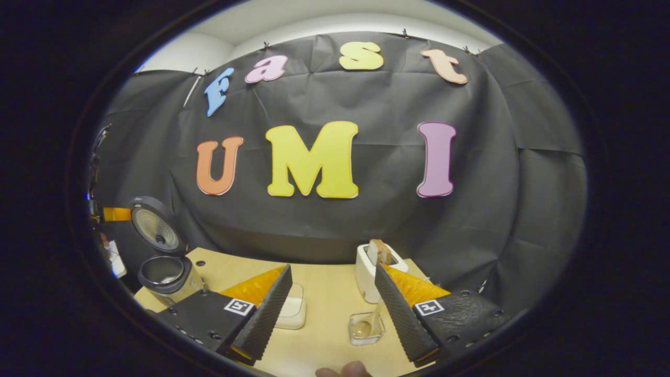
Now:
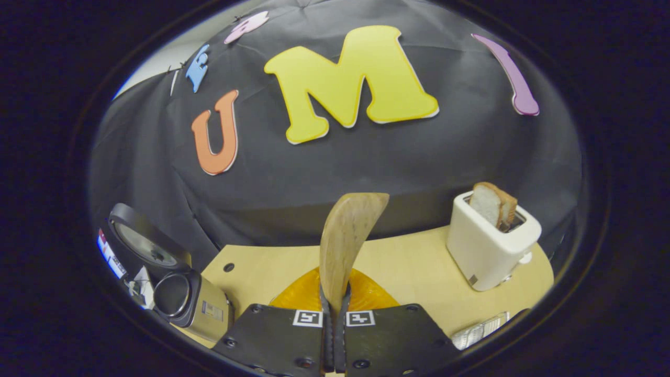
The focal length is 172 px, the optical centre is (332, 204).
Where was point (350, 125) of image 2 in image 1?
[306, 194]
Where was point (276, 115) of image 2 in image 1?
[264, 172]
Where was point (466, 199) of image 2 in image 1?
[365, 247]
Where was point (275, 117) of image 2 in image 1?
[263, 172]
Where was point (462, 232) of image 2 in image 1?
[359, 266]
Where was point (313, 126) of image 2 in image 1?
[285, 188]
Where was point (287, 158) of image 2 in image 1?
[265, 202]
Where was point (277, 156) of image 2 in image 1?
[259, 199]
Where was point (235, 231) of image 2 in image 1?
[206, 237]
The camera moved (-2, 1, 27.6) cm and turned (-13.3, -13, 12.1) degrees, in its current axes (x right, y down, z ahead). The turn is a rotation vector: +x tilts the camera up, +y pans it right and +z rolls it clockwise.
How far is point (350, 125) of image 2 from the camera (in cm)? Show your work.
Match in image 1: (306, 194)
Lens distortion: too large to triangulate
Depth by eye ≈ 34.8 cm
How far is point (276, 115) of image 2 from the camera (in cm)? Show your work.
Match in image 1: (264, 172)
Lens distortion: too large to triangulate
Depth by eye ≈ 38.5 cm
